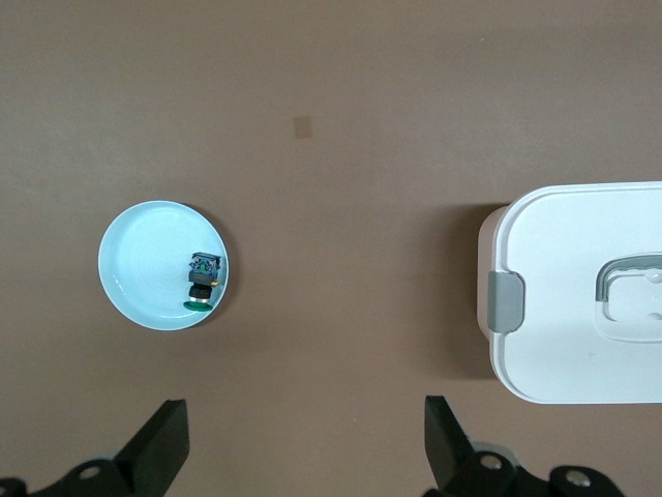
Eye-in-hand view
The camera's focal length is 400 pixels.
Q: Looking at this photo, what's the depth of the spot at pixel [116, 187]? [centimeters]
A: 56.7
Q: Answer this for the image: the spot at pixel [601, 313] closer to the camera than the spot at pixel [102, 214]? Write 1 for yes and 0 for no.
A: 1
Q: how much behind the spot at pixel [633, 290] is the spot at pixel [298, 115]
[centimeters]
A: 13.3
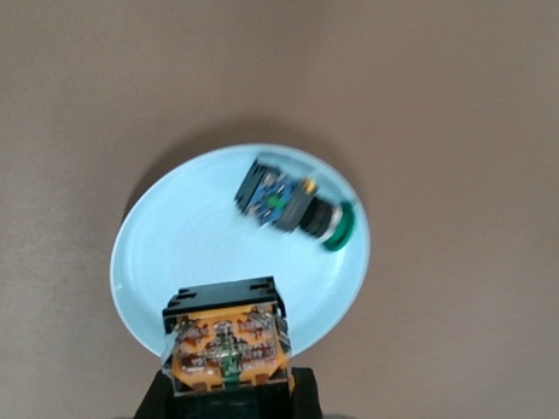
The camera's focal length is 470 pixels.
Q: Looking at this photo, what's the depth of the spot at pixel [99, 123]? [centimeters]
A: 28.1
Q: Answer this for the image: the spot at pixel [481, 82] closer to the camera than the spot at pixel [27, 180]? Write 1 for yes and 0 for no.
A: 0
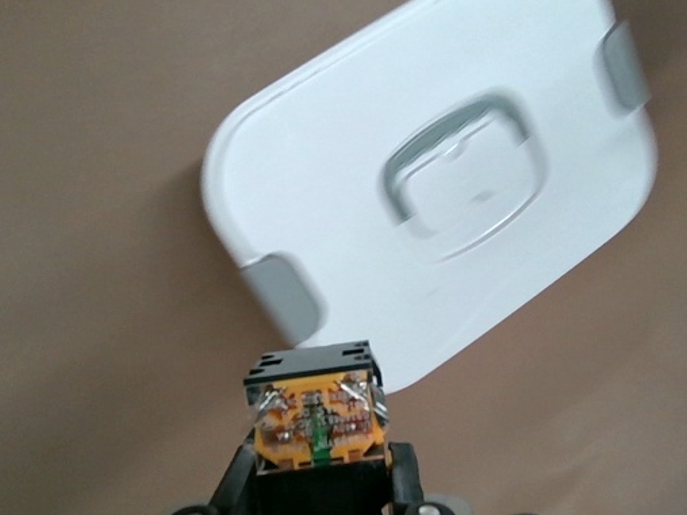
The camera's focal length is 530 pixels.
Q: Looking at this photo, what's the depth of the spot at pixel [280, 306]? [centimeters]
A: 35.5
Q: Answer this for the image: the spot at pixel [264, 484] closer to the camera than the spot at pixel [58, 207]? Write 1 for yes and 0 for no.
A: 1
